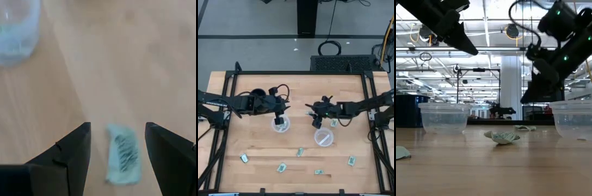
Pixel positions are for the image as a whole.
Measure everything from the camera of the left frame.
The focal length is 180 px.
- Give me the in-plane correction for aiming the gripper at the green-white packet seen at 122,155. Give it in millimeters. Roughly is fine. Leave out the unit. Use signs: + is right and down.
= (+10, +50)
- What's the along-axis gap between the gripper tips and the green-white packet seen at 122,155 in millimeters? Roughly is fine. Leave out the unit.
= 39
